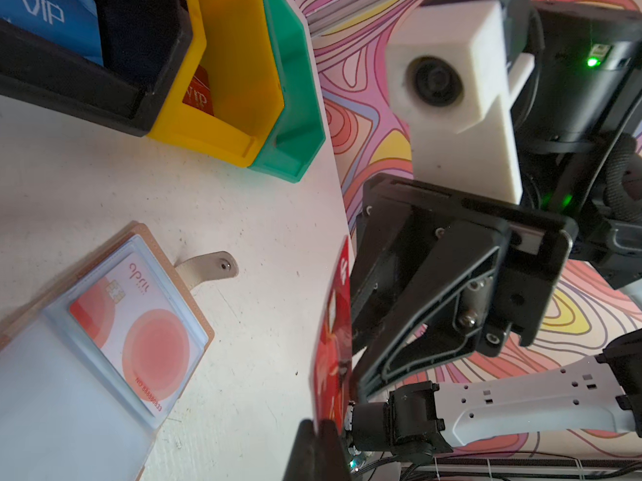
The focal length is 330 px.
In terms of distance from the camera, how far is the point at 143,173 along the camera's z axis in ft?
0.789

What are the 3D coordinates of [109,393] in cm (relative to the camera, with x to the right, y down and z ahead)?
(-11.8, 8.0, 17.7)

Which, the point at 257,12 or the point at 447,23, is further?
the point at 257,12

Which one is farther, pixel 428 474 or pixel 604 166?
pixel 428 474

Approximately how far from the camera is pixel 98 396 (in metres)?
0.171

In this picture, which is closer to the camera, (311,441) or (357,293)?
(311,441)

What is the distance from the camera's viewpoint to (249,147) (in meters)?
0.310

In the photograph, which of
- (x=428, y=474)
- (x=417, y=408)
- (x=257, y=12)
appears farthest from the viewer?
(x=428, y=474)

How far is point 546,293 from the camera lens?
0.143m

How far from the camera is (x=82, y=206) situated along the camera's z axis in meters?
0.193

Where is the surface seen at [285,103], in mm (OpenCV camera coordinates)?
(-34, -121, 314)

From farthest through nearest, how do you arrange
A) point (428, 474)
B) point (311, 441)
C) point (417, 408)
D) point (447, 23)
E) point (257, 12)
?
point (428, 474) → point (417, 408) → point (257, 12) → point (447, 23) → point (311, 441)

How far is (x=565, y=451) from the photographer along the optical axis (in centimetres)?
67.6

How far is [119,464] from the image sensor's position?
0.175 meters

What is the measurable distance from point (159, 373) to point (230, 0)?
0.312 m

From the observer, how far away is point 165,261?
0.236 m

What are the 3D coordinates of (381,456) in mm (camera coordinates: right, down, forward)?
(91, 305, 484)

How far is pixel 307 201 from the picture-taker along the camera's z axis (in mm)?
538

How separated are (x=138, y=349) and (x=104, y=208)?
0.086 m

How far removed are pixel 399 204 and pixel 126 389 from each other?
18.2 centimetres

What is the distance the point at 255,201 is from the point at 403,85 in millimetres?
286

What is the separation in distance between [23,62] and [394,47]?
0.160 metres
